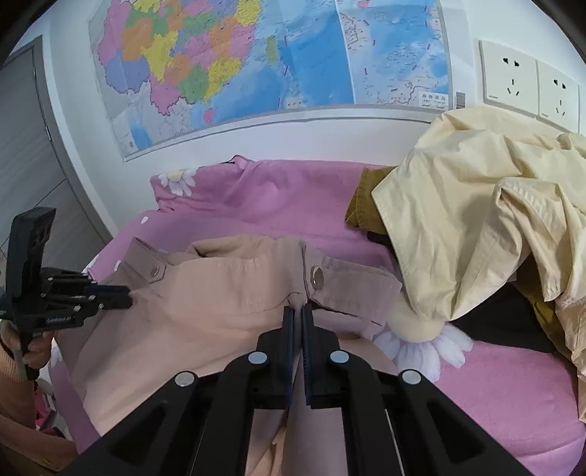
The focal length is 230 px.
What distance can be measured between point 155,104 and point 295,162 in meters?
0.365

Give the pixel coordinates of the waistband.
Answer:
(235, 275)

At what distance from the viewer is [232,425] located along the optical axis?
0.043 m

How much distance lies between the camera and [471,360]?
14.2 centimetres

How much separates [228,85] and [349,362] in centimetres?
41.1

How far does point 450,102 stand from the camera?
209 mm

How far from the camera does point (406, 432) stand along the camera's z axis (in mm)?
44

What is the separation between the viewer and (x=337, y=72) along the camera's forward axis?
25.0cm

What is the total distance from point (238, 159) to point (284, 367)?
0.404 m

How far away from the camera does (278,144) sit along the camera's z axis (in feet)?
1.213

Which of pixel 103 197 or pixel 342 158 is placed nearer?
pixel 342 158

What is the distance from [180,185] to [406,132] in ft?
1.651

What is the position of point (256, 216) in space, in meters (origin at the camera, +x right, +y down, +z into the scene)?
(-0.068, -0.041, 0.432)

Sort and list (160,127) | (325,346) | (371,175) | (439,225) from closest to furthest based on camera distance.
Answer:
(325,346) → (439,225) → (371,175) → (160,127)

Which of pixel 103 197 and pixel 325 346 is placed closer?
pixel 325 346

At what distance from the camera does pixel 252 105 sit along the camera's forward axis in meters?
0.334

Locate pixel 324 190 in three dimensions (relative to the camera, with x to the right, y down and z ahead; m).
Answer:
(0.049, -0.075, 0.359)

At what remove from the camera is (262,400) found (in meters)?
0.061
